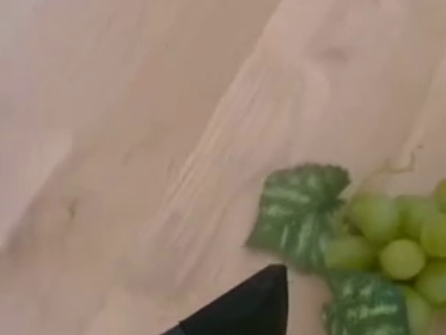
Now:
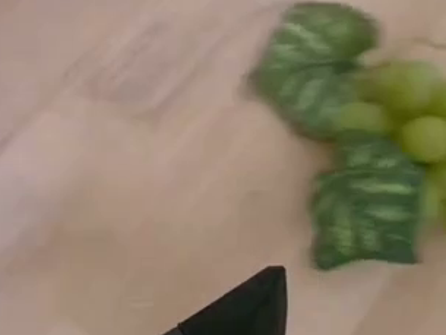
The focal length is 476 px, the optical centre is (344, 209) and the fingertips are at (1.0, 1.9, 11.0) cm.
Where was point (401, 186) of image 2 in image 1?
[385, 307]
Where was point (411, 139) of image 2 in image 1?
[387, 263]
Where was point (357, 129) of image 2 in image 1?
[338, 266]
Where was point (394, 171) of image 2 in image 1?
[375, 296]
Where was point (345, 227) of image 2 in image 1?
out of view
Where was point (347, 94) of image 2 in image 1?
[334, 229]
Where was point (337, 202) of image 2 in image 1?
[341, 329]
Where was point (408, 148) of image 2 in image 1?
[387, 270]
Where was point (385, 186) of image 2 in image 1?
[371, 310]
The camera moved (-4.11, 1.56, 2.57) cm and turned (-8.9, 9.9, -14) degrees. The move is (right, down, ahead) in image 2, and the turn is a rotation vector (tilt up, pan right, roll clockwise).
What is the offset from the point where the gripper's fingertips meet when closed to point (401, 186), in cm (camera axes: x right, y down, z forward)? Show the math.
Same point in image 1: (385, 307)
Lens distortion: small
Without the rotation = (385, 307) rotated by (8.9, -9.9, 14) degrees = (288, 229)
Parallax in x = 288 - 401 = -113 px
Pixels from centre = 288 - 344 = -56 px
Depth = (focal length * move right - pixels from centre * move ahead) / parallax = (476 * (-4.11) - (-56) * 2.57) / (-113) = (-1956.36 - (-143.92)) / (-113) = -1812.44 / (-113) = 16.0 cm
Right of the camera = (x - centre x) * depth / focal length = (401 - 344) * 16.0 / 476 = 1.9 cm
Down from the camera = (y - centre y) * depth / focal length = (186 - 209) * 16.0 / 476 = -0.8 cm
Offset = (right, down, depth) - fingertips = (1.9, -0.8, 16.0) - (1.0, 1.9, 11.0) = (0.9, -2.7, 5.0) cm
Would the fingertips close on that exact spot? no
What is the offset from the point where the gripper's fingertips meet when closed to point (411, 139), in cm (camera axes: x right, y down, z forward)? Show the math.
Same point in image 1: (387, 263)
Lens distortion: small
Without the rotation = (387, 263) rotated by (8.9, -9.9, 14) degrees = (300, 188)
Parallax in x = 300 - 411 = -111 px
Pixels from centre = 300 - 344 = -44 px
Depth = (focal length * move right - pixels from centre * move ahead) / parallax = (476 * (-4.11) - (-44) * 2.57) / (-111) = (-1956.36 - (-113.08)) / (-111) = -1843.28 / (-111) = 16.6 cm
Right of the camera = (x - centre x) * depth / focal length = (411 - 344) * 16.6 / 476 = 2.3 cm
Down from the camera = (y - centre y) * depth / focal length = (139 - 209) * 16.6 / 476 = -2.4 cm
Offset = (right, down, depth) - fingertips = (2.3, -2.4, 16.6) - (1.0, 1.9, 11.0) = (1.3, -4.3, 5.6) cm
Would the fingertips close on that exact spot? no
